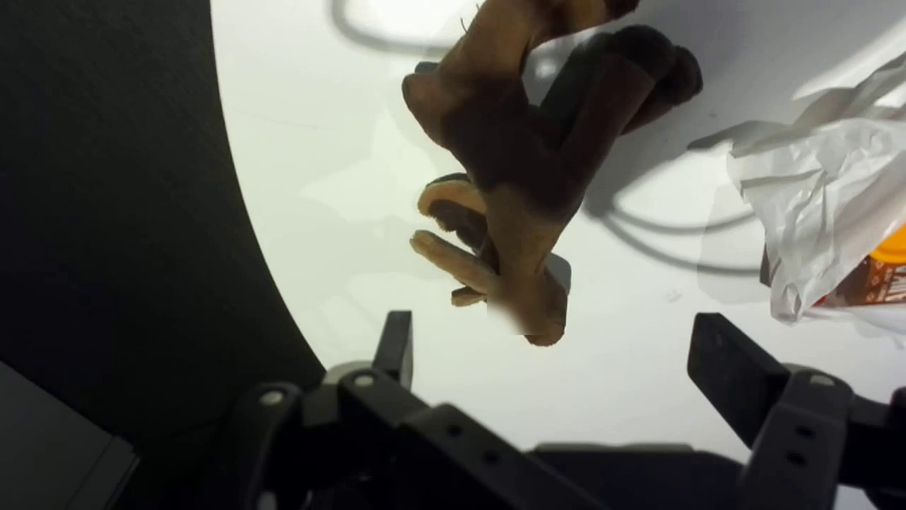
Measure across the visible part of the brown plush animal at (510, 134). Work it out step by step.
True size ≈ 10.7 cm
Edges: (408, 76), (590, 179)
Apparent size = √((590 − 408)² + (179 − 76)²) = 209 px
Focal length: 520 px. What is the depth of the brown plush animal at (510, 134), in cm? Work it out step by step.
Depth = focal length × true size ÷ apparent size = 520 × 10.7 ÷ 209 = 26.6 cm
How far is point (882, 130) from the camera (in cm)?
23.0
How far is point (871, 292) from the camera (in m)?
0.299
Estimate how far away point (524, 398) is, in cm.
45.1
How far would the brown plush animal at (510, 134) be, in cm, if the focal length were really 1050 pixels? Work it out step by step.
Depth = focal length × true size ÷ apparent size = 1050 × 10.7 ÷ 209 = 53.8 cm
